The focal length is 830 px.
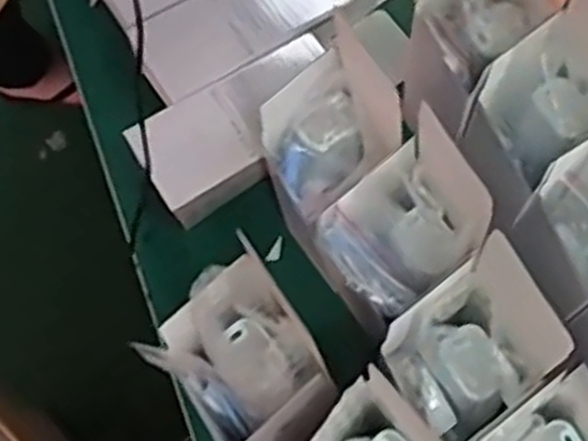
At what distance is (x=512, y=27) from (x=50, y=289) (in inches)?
49.09

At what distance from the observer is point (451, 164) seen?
0.456 metres

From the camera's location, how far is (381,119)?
19.96 inches

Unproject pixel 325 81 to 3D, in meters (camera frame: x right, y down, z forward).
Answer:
(0.019, -0.085, 0.501)

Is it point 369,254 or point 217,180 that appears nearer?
point 369,254

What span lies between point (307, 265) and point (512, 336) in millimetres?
232

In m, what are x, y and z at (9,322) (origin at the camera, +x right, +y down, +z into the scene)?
(-0.513, 0.184, 1.579)

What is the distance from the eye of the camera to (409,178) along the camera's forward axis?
1.565 ft

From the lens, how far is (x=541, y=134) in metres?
0.526

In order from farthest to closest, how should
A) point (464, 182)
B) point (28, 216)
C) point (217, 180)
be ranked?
point (28, 216) → point (217, 180) → point (464, 182)

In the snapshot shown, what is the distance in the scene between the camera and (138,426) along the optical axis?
1.459 m

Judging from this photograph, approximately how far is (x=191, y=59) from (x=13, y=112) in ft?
3.094

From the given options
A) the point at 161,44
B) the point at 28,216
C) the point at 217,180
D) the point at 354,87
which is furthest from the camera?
the point at 28,216

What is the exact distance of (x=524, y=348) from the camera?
452 millimetres

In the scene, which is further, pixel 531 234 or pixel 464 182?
pixel 531 234

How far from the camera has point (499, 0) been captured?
1.749 ft

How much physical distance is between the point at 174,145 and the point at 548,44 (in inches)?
11.34

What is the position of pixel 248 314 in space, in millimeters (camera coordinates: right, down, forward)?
(-25, 52, 467)

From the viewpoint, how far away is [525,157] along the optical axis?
21.18 inches

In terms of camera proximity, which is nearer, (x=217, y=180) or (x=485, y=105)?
(x=485, y=105)

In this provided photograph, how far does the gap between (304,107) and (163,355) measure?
167 millimetres

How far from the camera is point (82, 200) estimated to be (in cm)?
158.9

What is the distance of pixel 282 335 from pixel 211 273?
51mm
